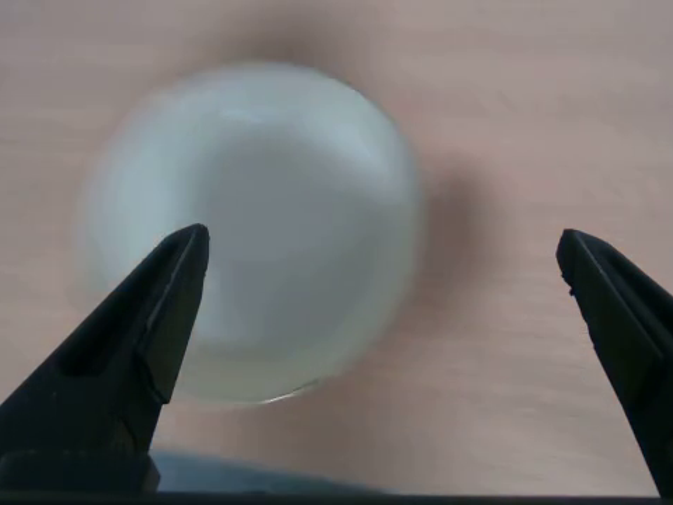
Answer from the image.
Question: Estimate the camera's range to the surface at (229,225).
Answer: Around 228 millimetres

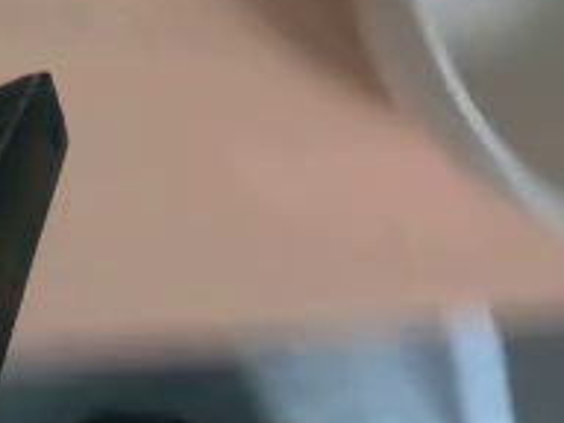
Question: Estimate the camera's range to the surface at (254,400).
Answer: Around 1103 millimetres

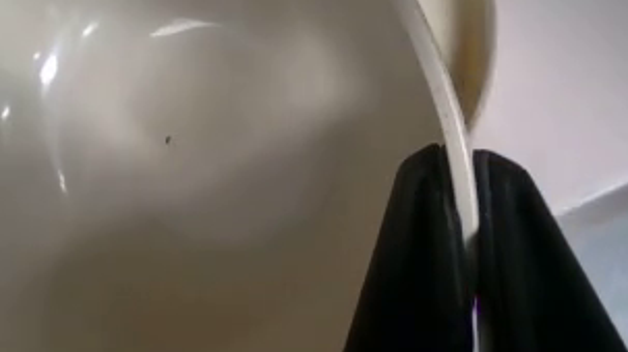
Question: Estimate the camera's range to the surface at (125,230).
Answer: Around 205 millimetres

